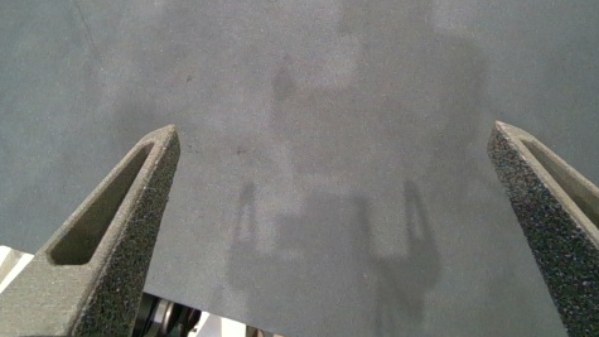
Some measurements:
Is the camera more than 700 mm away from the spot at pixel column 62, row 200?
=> no
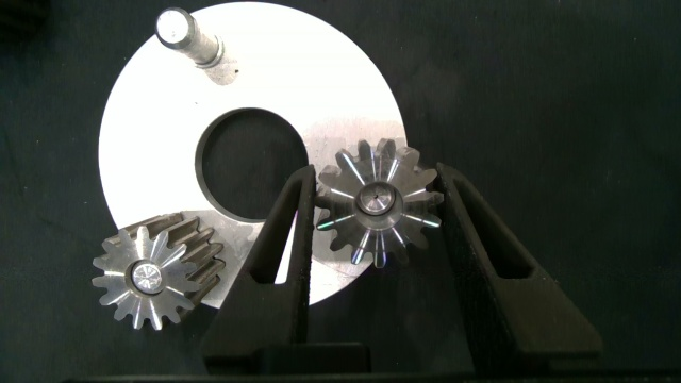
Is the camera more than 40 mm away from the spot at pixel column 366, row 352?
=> yes
